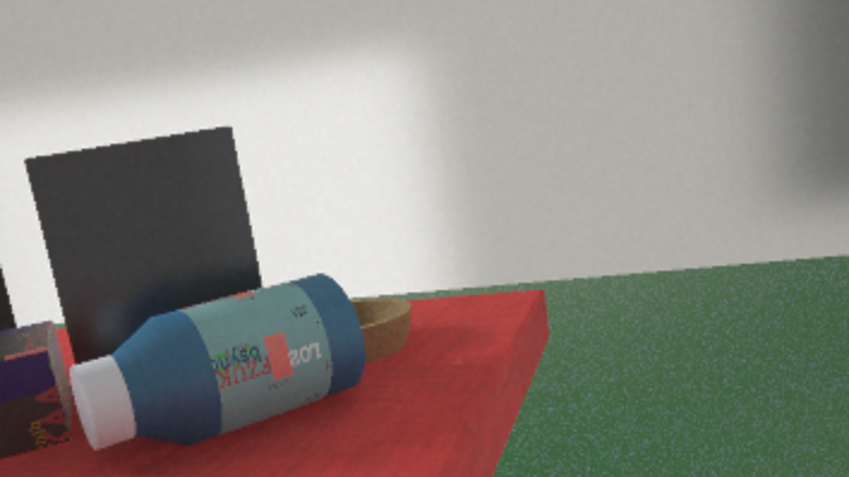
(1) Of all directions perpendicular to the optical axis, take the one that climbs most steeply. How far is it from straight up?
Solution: Approx. 8°
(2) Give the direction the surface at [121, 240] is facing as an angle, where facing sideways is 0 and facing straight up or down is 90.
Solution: Approx. 0°
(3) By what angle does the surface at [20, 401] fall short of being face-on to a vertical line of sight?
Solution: Approx. 90°
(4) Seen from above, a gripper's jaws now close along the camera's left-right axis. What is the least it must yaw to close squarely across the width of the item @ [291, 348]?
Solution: Approx. 55°
